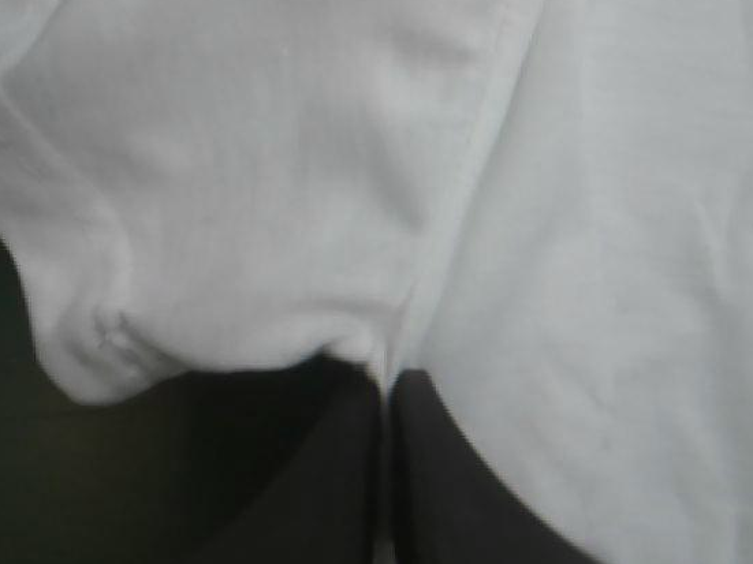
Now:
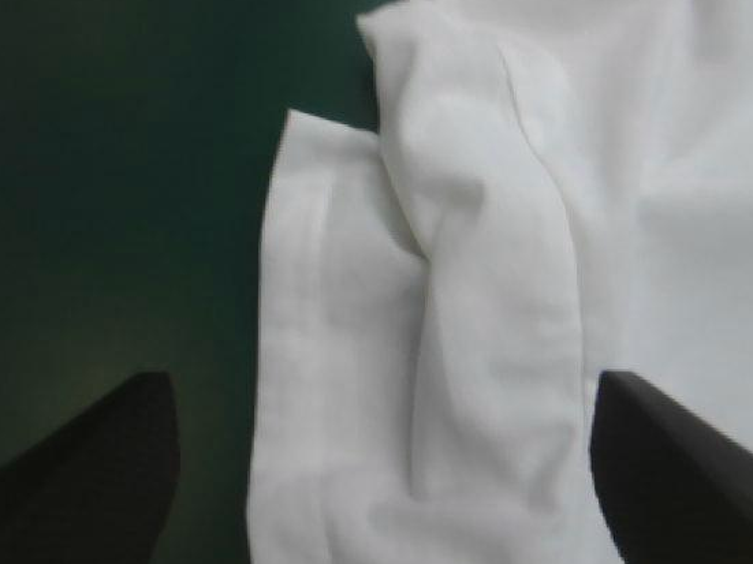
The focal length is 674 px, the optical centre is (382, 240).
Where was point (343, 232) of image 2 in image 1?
out of view
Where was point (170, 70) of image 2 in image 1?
out of view
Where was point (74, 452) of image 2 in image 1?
on the gripper
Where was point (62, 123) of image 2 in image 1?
out of view
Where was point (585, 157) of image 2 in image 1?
out of view
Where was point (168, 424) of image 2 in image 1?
on the gripper
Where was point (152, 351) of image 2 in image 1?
out of view
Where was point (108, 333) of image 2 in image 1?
out of view
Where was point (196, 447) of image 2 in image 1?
out of view
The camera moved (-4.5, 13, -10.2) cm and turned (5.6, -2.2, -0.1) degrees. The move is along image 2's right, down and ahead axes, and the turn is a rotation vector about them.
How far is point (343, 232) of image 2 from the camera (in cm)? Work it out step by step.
In image 1: out of view, so can't triangulate
Depth: about 22.5 cm
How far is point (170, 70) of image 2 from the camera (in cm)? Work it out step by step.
In image 1: out of view, so can't triangulate
Depth: about 23.9 cm
